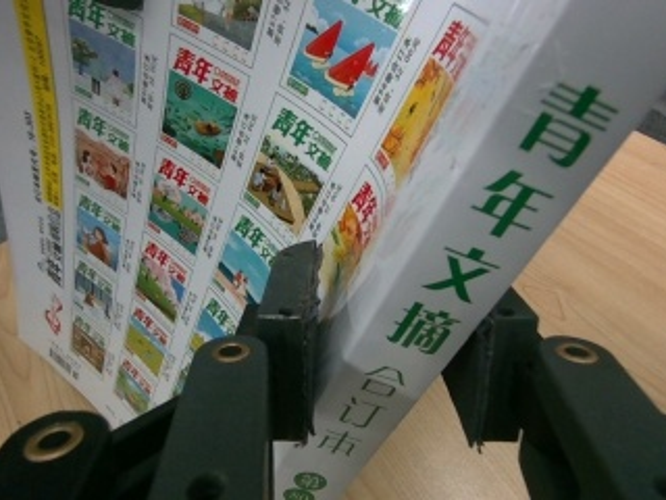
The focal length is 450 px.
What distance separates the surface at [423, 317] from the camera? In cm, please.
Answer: 6.6
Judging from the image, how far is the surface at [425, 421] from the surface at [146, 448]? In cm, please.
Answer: 20.7
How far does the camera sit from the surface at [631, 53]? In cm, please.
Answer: 4.4
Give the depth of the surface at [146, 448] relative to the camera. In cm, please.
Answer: 6.0
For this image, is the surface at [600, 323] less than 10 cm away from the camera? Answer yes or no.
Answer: no
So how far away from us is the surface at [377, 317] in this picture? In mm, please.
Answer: 66
